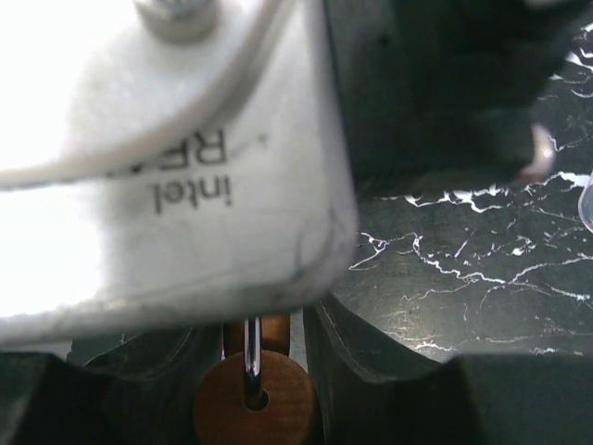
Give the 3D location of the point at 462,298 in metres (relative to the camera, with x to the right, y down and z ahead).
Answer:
(0.136, 0.063, 0.339)

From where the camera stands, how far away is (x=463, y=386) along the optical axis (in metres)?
0.033

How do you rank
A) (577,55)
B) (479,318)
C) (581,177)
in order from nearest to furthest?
(479,318) → (581,177) → (577,55)

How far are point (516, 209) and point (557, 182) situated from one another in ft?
0.141

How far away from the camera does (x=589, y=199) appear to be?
13.80 inches

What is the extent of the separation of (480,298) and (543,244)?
0.070 metres

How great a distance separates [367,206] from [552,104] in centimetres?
19.2

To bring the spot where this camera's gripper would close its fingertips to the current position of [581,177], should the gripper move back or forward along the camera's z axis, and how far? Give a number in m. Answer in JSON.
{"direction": "forward", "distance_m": 0.209}

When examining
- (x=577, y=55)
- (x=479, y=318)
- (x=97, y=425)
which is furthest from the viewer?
(x=577, y=55)

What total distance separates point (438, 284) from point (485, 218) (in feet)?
0.233

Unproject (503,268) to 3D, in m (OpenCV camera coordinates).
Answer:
(0.171, 0.038, 0.343)

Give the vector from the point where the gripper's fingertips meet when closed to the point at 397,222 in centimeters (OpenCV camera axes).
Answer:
(10.6, -1.9, 21.4)

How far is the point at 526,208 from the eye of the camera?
0.355 m

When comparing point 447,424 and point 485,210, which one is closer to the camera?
point 447,424

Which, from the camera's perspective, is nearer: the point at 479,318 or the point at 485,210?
the point at 479,318

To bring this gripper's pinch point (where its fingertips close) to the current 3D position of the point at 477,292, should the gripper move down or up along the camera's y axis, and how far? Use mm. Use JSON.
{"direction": "down", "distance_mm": 39}

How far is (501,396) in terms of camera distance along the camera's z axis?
1.31 inches

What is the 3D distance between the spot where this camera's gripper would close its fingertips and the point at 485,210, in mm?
278

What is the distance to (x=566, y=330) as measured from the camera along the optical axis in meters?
0.325

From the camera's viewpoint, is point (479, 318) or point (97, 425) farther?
point (479, 318)

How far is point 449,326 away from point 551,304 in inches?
3.20

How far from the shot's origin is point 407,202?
1.204 ft

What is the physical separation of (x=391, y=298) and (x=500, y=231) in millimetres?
109

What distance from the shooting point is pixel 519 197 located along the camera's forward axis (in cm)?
35.8

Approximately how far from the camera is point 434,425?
3.2 cm

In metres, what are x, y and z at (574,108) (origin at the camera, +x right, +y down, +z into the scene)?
(0.248, -0.103, 0.375)

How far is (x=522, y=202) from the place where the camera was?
35.7 centimetres
